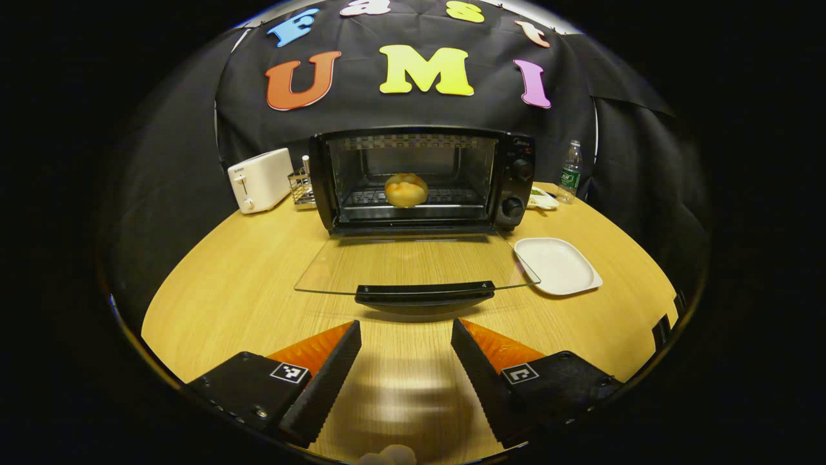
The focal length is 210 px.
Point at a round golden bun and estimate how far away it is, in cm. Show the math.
Position in the image: (406, 189)
Edge pixels: (384, 190), (428, 190)
Span in pixels = 428 - 384 = 44 px
Real span ≈ 6.3 cm
Depth = focal length · real span / span in pixels = 210 · 6.3 / 44 = 30.1 cm
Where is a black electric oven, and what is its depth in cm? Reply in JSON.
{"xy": [516, 168], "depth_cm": 24.5}
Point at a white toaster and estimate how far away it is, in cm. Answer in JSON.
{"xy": [259, 179], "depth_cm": 37.1}
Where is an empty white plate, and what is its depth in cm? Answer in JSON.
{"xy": [558, 265], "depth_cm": 25.3}
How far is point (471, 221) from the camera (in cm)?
31.5
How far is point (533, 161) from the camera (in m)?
0.245
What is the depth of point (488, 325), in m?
0.189
